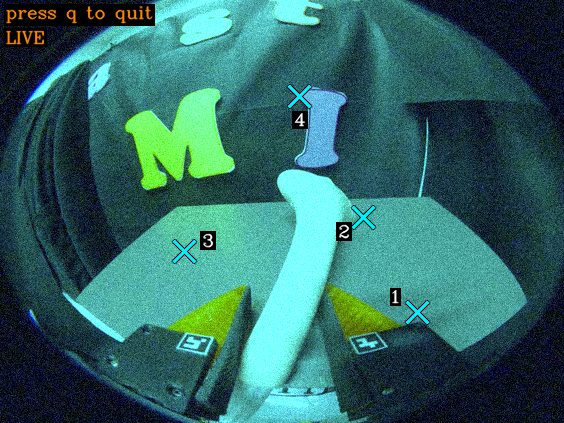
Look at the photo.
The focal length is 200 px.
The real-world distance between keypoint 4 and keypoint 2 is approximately 0.435 m.
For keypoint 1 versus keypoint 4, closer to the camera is keypoint 1.
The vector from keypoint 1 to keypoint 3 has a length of 0.244 m.
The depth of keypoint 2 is 0.234 m.
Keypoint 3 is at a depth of 0.211 m.
